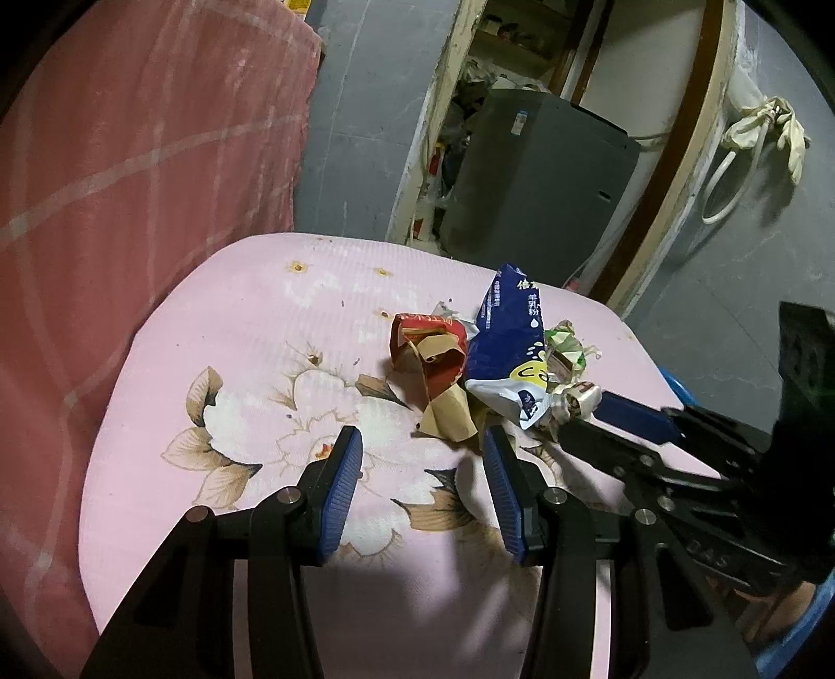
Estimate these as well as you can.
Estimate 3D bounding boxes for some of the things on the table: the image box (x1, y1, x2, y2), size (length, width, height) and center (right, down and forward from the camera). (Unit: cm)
1. red crumpled paper packaging: [390, 314, 477, 442]; [6.5, 3.0, 3.6]; [1.0, 1.8, 15.3] cm

